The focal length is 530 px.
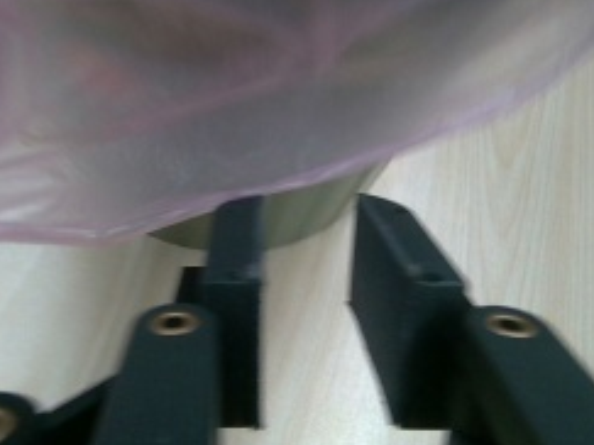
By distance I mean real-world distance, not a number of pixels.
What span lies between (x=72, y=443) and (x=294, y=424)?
153 millimetres

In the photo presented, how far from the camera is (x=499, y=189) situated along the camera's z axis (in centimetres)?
27.6

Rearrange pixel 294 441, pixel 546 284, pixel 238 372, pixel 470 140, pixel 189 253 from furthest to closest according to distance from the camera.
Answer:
pixel 470 140 > pixel 546 284 > pixel 189 253 > pixel 294 441 > pixel 238 372

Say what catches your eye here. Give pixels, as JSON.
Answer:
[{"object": "pink bag", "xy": [147, 69]}]

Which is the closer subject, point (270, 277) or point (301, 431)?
point (301, 431)

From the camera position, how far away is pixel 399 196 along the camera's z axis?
0.264 m

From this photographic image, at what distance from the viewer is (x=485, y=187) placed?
0.903 feet

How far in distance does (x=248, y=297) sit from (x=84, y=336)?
0.153 metres

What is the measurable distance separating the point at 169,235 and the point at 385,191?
0.107 meters

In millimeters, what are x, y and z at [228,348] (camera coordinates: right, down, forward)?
(-10, 18, 78)

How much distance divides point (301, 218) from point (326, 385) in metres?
0.068

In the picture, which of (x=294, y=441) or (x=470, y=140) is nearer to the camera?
(x=294, y=441)

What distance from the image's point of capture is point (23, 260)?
21.5 centimetres

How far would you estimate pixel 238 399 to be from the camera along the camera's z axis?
0.080 meters

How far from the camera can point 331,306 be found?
23.0cm

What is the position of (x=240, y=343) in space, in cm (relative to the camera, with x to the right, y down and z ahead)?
(-0.8, 1.8, 7.8)

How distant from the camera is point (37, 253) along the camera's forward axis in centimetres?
21.7

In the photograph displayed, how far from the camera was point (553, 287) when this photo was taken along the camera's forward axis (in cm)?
25.3
